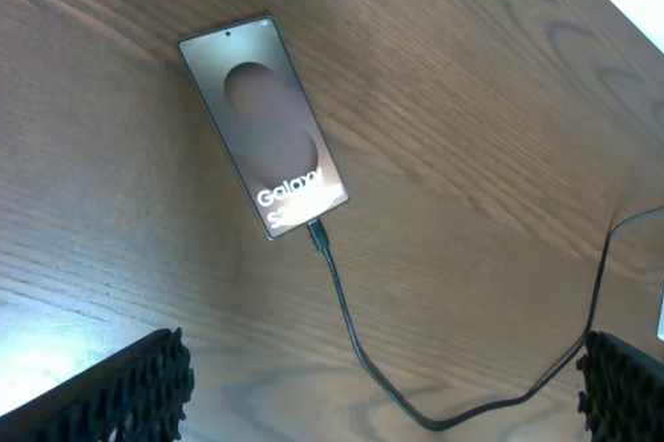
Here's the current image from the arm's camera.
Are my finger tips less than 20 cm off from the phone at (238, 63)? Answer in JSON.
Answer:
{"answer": false}
